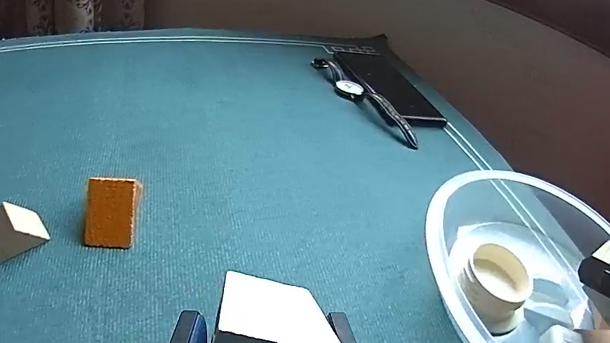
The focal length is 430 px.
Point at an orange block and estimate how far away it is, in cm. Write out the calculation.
Position in the image: (112, 213)
Edge pixels: (108, 247), (115, 177)
Apparent span = sqrt((115 - 108)**2 + (247 - 177)**2) = 70 px
Real span ~ 4.2 cm
Distance = focal length * real span / apparent span = 430 * 4.2 / 70 = 25.8 cm
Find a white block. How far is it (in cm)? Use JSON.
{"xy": [275, 332], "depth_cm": 9.5}
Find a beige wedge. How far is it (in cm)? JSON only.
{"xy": [14, 230], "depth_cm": 21.7}
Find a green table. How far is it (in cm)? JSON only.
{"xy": [122, 130], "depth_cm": 33.7}
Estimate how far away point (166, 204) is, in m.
0.279
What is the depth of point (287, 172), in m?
0.324
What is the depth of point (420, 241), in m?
0.285
